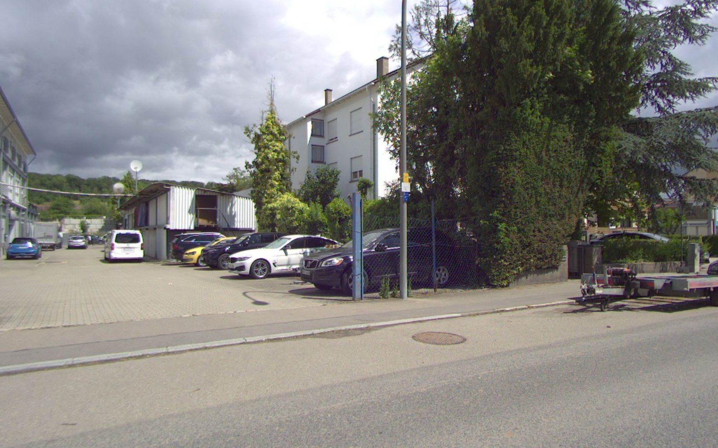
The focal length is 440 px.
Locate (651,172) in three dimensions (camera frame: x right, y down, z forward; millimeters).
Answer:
(9666, -1634, 14759)

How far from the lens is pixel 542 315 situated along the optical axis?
804 cm

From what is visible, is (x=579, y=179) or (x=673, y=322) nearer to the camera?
(x=673, y=322)

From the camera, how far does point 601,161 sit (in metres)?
13.6

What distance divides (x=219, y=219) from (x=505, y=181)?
70.1ft

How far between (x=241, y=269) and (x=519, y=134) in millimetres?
9630

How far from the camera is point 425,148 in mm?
13926

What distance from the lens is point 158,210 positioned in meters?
29.8

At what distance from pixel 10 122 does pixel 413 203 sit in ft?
116

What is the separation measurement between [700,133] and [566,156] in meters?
5.01

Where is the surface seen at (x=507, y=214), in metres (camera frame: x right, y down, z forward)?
(3.95, -0.24, 11.81)

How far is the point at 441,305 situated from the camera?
28.9 ft

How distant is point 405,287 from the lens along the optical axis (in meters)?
10.4

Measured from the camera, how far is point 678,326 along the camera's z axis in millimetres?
7104

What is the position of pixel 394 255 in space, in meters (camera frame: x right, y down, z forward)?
(0.81, 0.72, 10.29)

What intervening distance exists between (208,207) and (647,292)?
24.2 m

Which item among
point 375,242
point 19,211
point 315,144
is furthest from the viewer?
point 19,211

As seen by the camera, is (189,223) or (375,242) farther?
(189,223)

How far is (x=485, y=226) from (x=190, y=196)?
69.1 ft

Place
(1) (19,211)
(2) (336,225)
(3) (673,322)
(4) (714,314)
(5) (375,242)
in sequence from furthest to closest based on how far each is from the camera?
(1) (19,211) > (2) (336,225) > (5) (375,242) > (4) (714,314) > (3) (673,322)

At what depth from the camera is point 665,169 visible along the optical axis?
14585mm

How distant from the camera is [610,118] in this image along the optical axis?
13463 mm

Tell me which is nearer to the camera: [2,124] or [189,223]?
[189,223]
